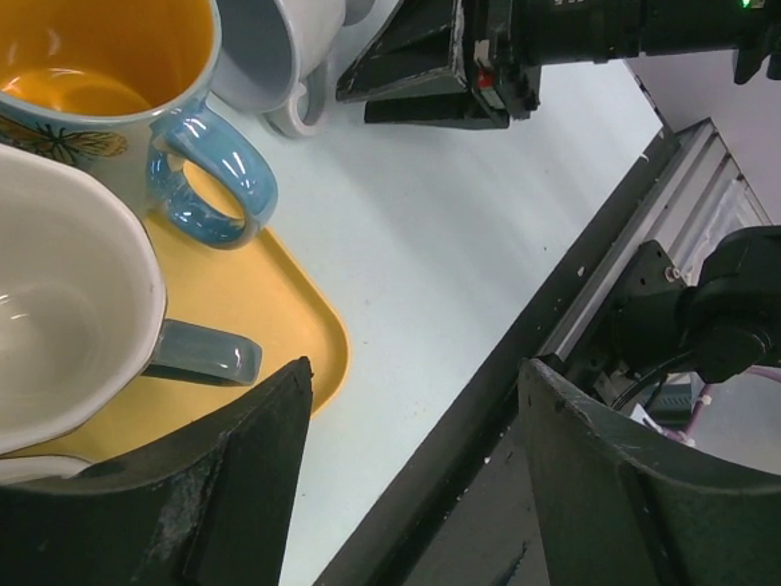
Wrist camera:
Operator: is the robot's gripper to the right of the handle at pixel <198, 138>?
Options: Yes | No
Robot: Yes
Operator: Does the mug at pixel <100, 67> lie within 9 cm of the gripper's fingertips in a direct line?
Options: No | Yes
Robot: No
